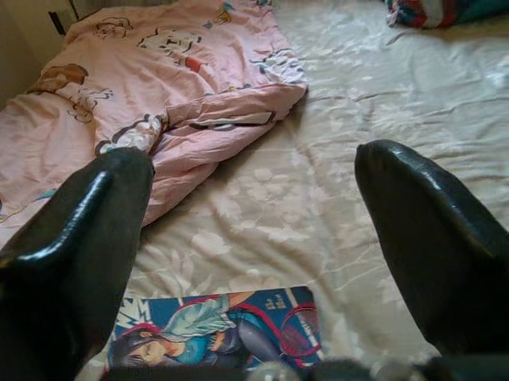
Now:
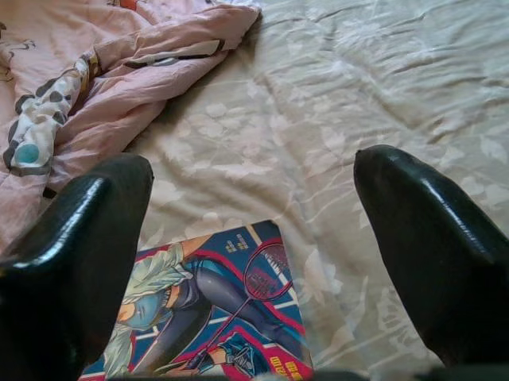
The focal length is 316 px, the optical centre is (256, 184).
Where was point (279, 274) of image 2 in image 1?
[310, 335]
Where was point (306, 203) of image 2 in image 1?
[336, 272]
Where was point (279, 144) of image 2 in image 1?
[316, 214]
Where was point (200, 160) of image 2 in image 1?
[246, 219]
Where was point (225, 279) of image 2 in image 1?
[263, 333]
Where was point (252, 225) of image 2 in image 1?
[290, 289]
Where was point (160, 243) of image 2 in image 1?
[207, 290]
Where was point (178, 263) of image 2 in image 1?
[224, 312]
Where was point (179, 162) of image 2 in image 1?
[228, 218]
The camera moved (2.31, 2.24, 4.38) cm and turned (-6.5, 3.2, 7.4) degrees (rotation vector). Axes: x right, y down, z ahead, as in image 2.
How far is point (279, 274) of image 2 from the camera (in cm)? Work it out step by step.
Same point in image 1: (310, 335)
Lens distortion: small
Corrected for the turn = (310, 335) rotated by (6.5, -3.2, -7.4) degrees = (306, 285)
Parallax in x = 306 - 279 = 27 px
Pixels from centre = 306 - 256 = 50 px
Depth = (focal length × move right - pixels from centre × move ahead) / parallax = (316 × 2.31 - 50 × 4.38) / 27 = (729.96 - 219) / 27 = 510.96 / 27 = 18.9 cm
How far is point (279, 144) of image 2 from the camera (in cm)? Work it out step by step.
Same point in image 1: (316, 214)
Lens distortion: small
Corrected for the turn = (316, 214) rotated by (6.5, -3.2, -7.4) degrees = (299, 171)
Parallax in y = 171 - 144 = 27 px
Pixels from centre = 171 - 184 = -13 px
Depth = (focal length × move down - pixels from centre × move ahead) / parallax = (316 × 2.24 - (-13) × 4.38) / 27 = (707.84 - (-56.94)) / 27 = 764.78 / 27 = 28.3 cm
